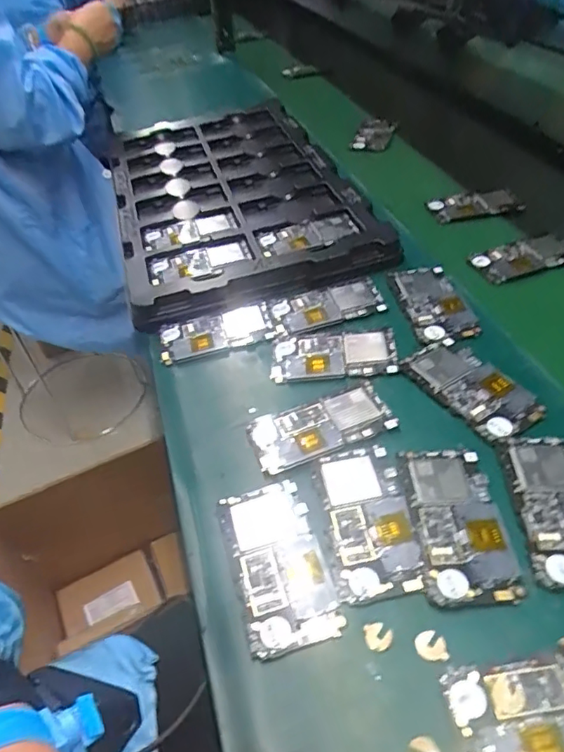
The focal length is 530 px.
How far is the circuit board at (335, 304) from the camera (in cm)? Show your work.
Edges: (272, 321), (380, 292)
True span ≈ 12.8 cm
Span in pixels = sqrt((380 - 272)^2 + (321 - 292)^2) = 112 px
Depth = focal length * true span / span in pixels = 530 * 12.8 / 112 = 60.6 cm
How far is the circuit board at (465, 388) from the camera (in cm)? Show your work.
Edges: (422, 349), (524, 431)
True span ≈ 12.1 cm
Span in pixels = sqrt((524 - 422)^2 + (431 - 349)^2) = 131 px
Depth = focal length * true span / span in pixels = 530 * 12.1 / 131 = 49.0 cm
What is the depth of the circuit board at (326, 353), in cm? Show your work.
Edges: (273, 361), (397, 351)
True span ≈ 12.7 cm
Span in pixels = sqrt((397 - 273)^2 + (361 - 351)^2) = 124 px
Depth = focal length * true span / span in pixels = 530 * 12.7 / 124 = 54.3 cm
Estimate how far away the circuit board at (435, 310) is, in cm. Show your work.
Edges: (411, 269), (451, 345)
True span ≈ 9.4 cm
Span in pixels = sqrt((451 - 411)^2 + (345 - 269)^2) = 86 px
Depth = focal length * true span / span in pixels = 530 * 9.4 / 86 = 57.9 cm
